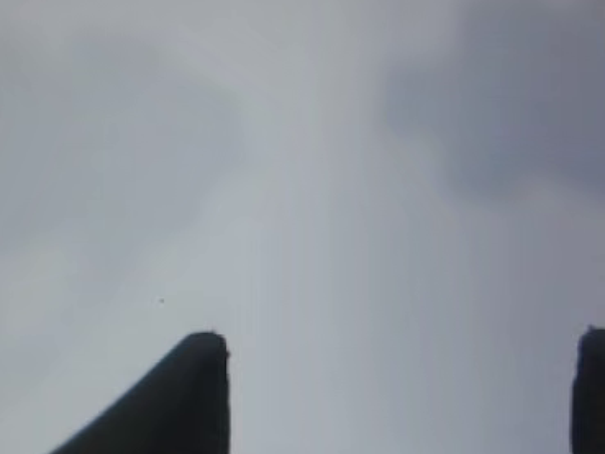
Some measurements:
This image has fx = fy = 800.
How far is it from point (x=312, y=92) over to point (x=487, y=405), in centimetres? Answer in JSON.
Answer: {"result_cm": 11.5}
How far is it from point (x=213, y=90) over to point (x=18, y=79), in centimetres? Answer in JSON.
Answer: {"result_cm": 6.0}
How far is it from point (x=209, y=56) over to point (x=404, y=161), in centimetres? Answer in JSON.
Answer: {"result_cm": 7.1}
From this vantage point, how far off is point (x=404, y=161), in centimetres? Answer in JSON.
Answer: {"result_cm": 25.7}
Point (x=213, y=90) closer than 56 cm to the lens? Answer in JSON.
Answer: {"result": true}
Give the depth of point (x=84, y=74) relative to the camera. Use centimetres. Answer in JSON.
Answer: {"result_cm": 26.2}
